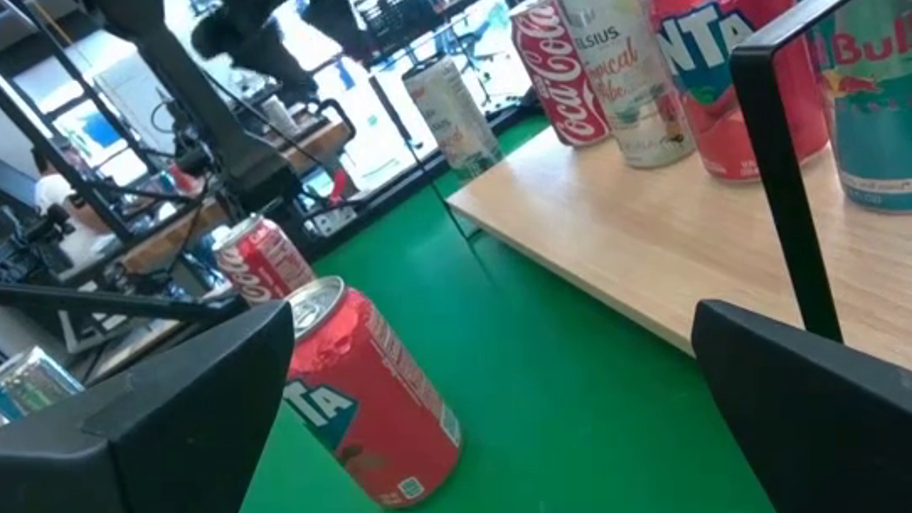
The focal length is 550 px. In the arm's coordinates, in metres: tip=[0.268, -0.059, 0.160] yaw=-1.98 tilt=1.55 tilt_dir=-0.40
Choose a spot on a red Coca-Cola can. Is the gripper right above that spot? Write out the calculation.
Red Coca-Cola can: pixel (265, 266)
Spot straight below the gripper: below the picture
Offset right in the picture ≈ -0.223 m
Offset up in the picture ≈ 0.341 m
Picture right, in the arm's axes = (cos(yaw), sin(yaw)) = (cos(-1.98), sin(-1.98)) = (-0.398, -0.917)
Picture up, in the arm's axes = (-sin(yaw), cos(yaw)) = (0.917, -0.398)
Move = offset right · picture right + offset up · picture up = -0.223 · (-0.398, -0.917) + 0.341 · (0.917, -0.398) = (0.401, 0.069) m
Goal = tip + move = (0.268, -0.059) + (0.401, 0.069) = (0.669, 0.010) m
Distance to move = √(0.401² + 0.069²) = 0.407 m
Lined up (within 0.02 m)? 0.407 ≥ 0.02, so no
